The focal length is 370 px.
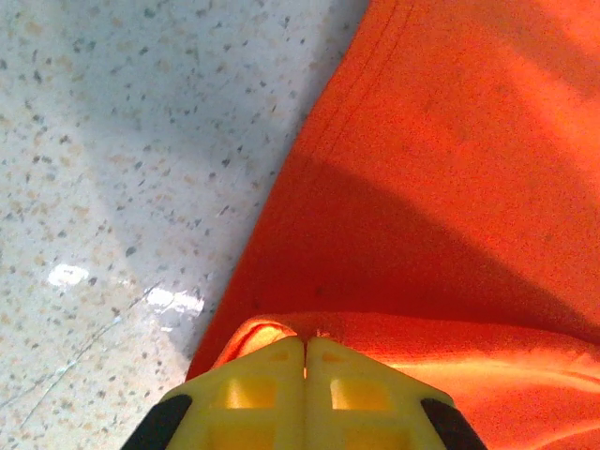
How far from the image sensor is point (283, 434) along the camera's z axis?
0.176 ft

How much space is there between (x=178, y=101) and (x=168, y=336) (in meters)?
0.094

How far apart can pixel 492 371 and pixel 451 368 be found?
0.024 metres

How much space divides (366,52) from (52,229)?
0.129m

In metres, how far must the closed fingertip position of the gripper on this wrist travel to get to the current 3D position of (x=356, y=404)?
0.024

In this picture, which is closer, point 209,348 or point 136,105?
point 136,105

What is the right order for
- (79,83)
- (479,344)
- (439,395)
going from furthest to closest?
1. (479,344)
2. (79,83)
3. (439,395)

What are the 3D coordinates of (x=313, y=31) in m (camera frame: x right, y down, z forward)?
(0.005, -0.067, 0.125)

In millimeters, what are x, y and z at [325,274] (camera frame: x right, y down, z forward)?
(11, 21, 155)

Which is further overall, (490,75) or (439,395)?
(490,75)

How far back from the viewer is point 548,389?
19.3cm

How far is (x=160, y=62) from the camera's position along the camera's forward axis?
119 millimetres

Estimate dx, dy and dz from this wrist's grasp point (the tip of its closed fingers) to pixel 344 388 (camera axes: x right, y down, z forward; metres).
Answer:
(0.007, -0.003, -0.023)

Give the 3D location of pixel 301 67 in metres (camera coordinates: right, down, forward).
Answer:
(0.001, -0.055, 0.128)

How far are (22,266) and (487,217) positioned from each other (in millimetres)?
190

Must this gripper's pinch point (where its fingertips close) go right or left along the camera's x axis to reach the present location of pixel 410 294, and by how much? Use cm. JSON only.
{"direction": "right", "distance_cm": 4.9}

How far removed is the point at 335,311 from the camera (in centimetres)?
16.0

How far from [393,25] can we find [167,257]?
119 millimetres

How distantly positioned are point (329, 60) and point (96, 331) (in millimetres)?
137

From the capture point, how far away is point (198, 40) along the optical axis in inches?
4.69

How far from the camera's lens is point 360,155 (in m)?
0.144

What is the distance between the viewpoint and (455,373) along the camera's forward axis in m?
0.171

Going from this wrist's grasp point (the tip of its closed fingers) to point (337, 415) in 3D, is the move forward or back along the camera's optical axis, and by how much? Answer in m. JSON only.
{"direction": "back", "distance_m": 0.035}

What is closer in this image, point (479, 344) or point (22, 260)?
point (22, 260)

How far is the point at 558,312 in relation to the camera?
0.616ft

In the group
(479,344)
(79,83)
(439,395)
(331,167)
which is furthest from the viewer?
(479,344)

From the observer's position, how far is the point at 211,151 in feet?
0.430
